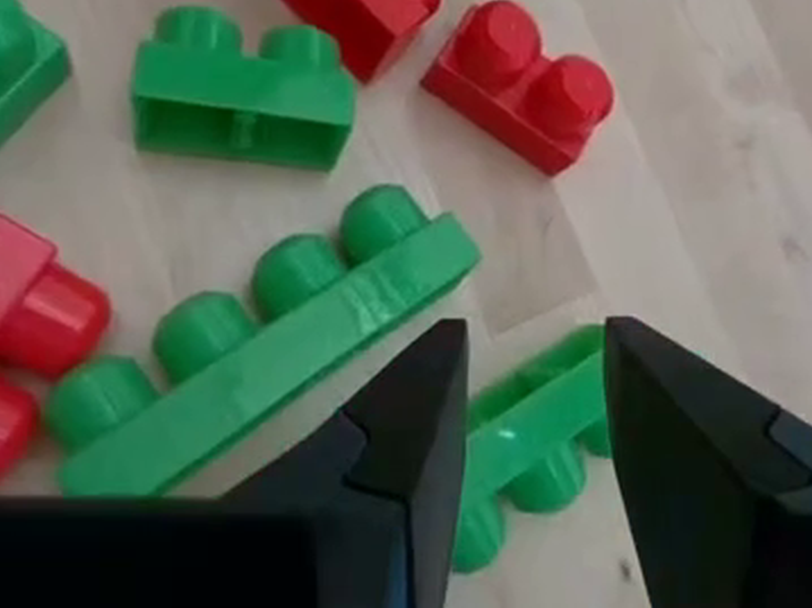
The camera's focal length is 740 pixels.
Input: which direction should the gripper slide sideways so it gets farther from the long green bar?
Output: Right.
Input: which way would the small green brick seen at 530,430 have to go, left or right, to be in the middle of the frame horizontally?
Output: Left.
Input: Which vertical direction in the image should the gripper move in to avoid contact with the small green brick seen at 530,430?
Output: Up.
